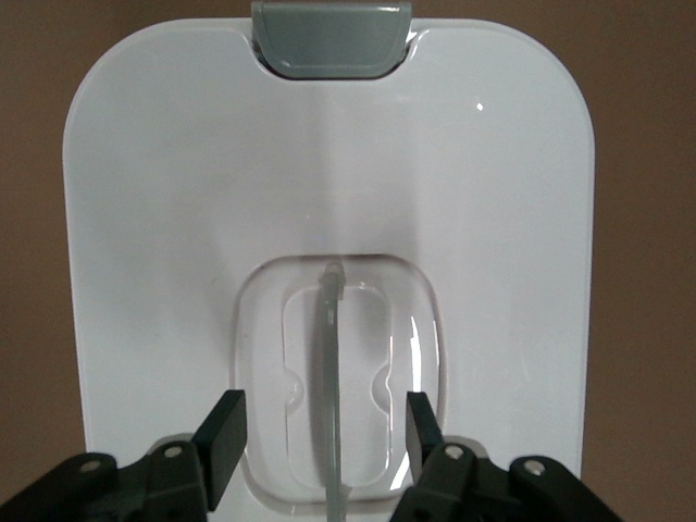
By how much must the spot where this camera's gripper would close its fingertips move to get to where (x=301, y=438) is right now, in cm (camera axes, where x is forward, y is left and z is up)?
(3.0, 1.3, -1.8)

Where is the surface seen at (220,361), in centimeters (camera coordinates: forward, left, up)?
(18.7, 5.8, -4.3)

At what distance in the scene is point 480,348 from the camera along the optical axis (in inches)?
7.53

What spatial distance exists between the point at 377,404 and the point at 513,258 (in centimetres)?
9.0

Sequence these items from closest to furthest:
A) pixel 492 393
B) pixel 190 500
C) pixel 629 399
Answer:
pixel 190 500 < pixel 492 393 < pixel 629 399

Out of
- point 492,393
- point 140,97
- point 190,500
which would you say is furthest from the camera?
point 492,393

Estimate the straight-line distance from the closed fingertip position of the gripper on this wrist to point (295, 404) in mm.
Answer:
32

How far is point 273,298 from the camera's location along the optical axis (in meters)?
0.186

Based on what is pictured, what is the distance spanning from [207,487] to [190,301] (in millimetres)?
84

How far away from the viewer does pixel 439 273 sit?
0.187m

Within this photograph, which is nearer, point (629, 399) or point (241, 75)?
point (241, 75)

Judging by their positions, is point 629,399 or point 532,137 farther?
point 629,399

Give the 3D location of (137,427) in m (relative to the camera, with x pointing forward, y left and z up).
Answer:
(0.188, 0.096, -0.073)

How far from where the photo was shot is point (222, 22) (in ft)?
0.563

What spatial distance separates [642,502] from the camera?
33.3cm

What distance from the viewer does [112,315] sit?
0.181 m

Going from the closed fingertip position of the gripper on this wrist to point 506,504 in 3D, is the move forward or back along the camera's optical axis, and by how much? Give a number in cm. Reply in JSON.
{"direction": "back", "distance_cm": 6.2}

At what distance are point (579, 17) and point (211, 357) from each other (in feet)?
1.024

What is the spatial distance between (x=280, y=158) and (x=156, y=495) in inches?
5.08

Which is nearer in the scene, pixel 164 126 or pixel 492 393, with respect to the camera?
pixel 164 126

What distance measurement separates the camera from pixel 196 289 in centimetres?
18.2

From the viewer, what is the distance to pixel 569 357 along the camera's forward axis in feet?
0.632

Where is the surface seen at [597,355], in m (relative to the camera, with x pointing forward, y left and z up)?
(0.317, -0.187, -0.068)

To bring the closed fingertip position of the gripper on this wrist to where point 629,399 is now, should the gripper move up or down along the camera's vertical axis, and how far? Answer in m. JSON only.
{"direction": "down", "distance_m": 0.042}

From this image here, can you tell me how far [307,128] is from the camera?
0.577 feet

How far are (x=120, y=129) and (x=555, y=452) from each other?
241mm

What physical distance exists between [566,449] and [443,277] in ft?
0.334
